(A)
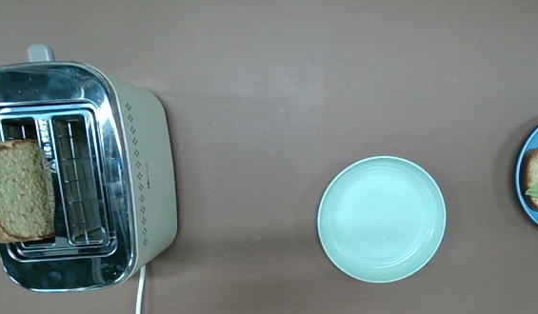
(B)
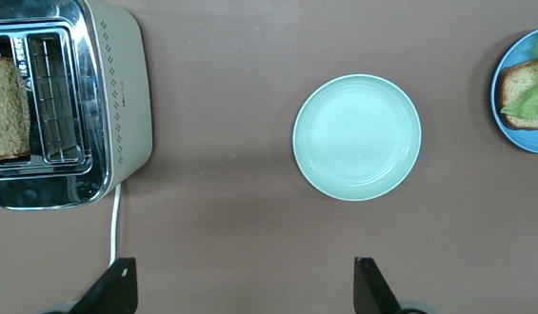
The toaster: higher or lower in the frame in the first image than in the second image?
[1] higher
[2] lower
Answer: [2] lower
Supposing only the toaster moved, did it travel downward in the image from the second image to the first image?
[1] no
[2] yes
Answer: [2] yes
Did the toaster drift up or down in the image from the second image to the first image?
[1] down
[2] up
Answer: [1] down
